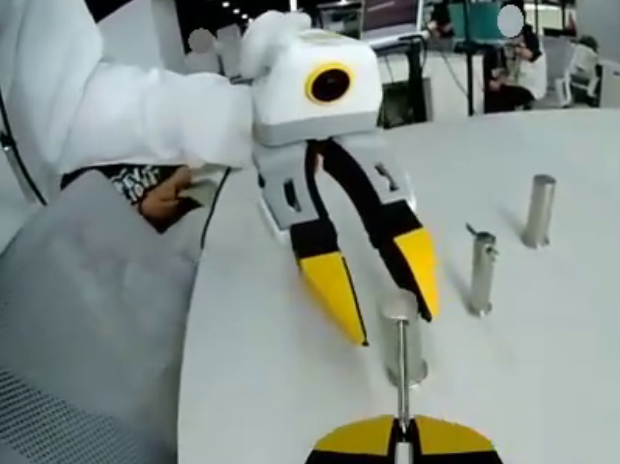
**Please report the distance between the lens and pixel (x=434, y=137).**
approx. 50.9 cm

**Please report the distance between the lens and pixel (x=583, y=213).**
approx. 25.8 cm

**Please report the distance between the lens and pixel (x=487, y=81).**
approx. 193.3 cm

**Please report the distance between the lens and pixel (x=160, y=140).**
approx. 27.2 cm

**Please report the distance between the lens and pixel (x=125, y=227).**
approx. 30.1 cm

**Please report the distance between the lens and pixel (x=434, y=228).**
approx. 29.9 cm

